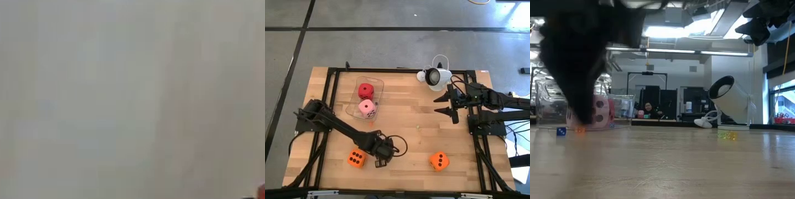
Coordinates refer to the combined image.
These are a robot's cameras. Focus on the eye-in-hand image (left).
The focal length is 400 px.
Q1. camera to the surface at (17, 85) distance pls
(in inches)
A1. 6.1 in

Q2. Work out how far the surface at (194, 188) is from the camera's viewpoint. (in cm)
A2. 14.2 cm

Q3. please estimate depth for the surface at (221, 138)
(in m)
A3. 0.140 m

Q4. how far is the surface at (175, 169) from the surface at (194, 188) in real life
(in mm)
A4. 10 mm

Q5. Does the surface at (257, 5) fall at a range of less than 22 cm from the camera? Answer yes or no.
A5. yes

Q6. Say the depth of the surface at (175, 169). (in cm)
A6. 14.3 cm

